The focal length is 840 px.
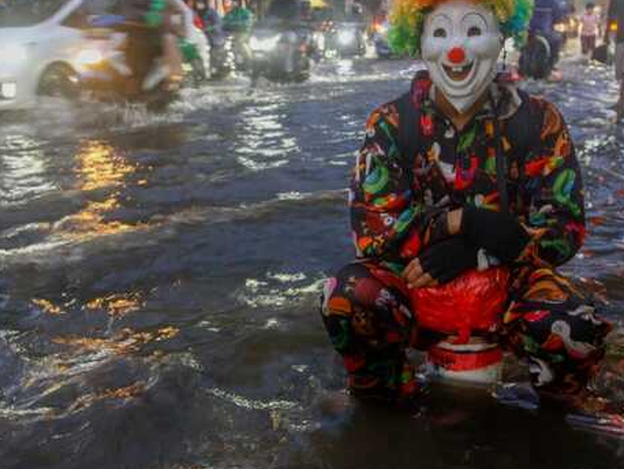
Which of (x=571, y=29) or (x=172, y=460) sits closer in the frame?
(x=172, y=460)

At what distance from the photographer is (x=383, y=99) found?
41.0 feet

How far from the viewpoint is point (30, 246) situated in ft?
15.7

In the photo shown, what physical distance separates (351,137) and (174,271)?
15.4 feet

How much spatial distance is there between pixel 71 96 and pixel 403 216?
901cm

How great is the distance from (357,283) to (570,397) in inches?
30.6

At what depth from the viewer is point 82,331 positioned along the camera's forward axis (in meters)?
3.50

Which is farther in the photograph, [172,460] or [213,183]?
[213,183]

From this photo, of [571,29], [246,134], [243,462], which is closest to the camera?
[243,462]

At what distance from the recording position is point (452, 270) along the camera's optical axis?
7.91ft

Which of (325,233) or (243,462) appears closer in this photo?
(243,462)

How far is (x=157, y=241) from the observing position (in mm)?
4856

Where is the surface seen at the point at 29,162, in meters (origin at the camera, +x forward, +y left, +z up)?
(7.56, 2.59, 0.66)

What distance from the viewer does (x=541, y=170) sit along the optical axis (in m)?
2.56

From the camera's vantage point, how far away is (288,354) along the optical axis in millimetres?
3209

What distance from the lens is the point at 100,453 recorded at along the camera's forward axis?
99.7 inches

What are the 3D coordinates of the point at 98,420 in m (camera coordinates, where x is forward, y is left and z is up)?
(2.72, 0.69, -0.60)

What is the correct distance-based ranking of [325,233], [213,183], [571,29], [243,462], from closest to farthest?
1. [243,462]
2. [325,233]
3. [213,183]
4. [571,29]

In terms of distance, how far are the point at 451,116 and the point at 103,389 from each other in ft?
5.00

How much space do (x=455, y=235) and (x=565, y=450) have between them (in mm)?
708

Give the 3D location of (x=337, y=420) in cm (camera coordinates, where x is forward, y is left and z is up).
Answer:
(268, -8, -59)

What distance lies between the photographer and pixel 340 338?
2.59 m

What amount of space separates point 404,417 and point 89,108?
890 centimetres
